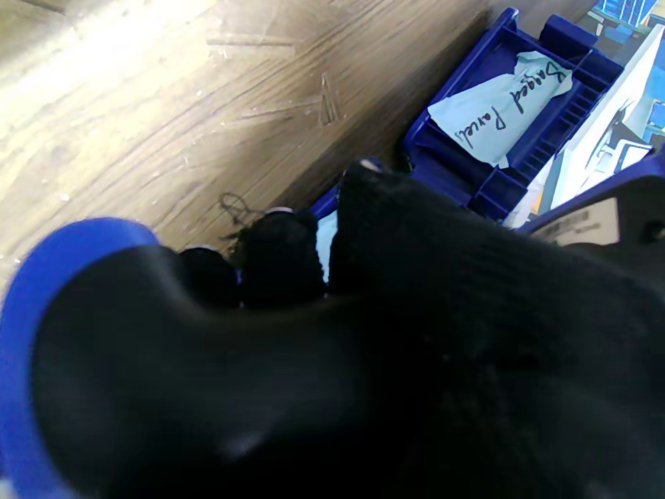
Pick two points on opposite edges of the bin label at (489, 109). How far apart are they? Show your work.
Physical size ≈ 13.1 cm
Edges: (461, 146), (537, 51)
Size in the image = √((537 − 461)² + (146 − 51)²) = 122 px
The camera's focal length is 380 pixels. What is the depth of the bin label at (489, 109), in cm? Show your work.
Distance = focal length × physical size ÷ size in the image = 380 × 13.1 ÷ 122 = 40.8 cm
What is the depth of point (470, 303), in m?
0.074
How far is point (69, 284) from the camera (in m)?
0.068
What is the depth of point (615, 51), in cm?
84.7
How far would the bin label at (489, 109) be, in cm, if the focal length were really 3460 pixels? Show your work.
Distance = focal length × physical size ÷ size in the image = 3460 × 13.1 ÷ 122 = 371.5 cm
